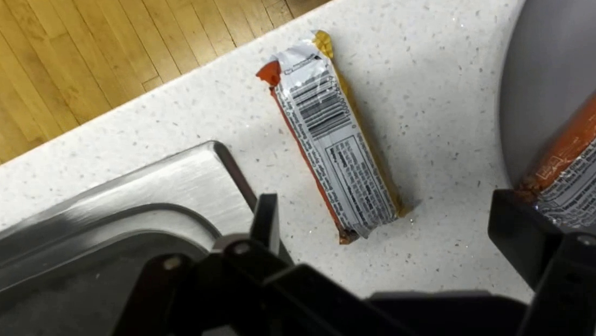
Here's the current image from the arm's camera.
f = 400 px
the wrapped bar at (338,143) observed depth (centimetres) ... 22.1
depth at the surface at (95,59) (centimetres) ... 112.7
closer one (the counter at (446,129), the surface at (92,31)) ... counter at (446,129)
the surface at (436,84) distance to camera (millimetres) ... 229
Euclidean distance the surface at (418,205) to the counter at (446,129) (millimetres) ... 50
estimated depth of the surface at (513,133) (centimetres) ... 22.4
